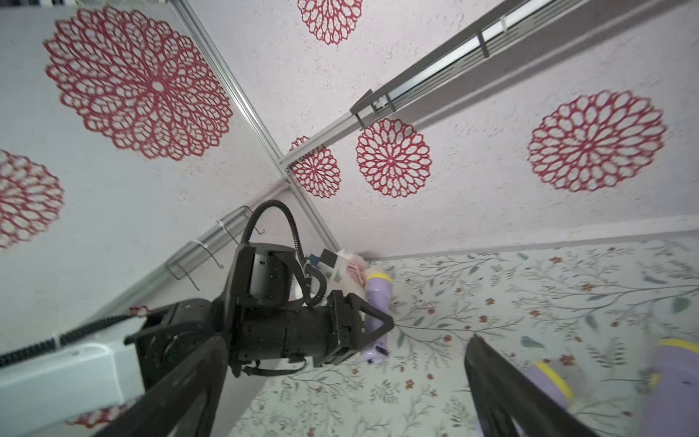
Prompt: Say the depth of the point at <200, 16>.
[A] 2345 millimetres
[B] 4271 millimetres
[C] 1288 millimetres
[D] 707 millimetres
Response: [D] 707 millimetres

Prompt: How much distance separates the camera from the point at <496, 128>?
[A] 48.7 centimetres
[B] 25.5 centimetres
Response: [A] 48.7 centimetres

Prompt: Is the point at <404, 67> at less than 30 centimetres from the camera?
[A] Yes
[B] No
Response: [B] No

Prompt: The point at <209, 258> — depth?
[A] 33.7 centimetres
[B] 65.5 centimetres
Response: [B] 65.5 centimetres

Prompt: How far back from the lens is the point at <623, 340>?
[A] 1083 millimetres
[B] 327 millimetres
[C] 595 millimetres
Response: [B] 327 millimetres

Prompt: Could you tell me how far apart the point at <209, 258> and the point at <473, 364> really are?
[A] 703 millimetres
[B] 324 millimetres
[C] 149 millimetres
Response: [A] 703 millimetres

